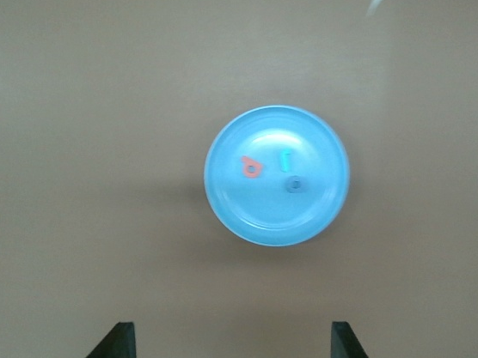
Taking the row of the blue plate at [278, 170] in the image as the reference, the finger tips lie below it.
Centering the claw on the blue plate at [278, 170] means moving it 4.3 centimeters right and 8.2 centimeters up.
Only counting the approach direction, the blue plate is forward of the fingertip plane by 31.8 centimeters.
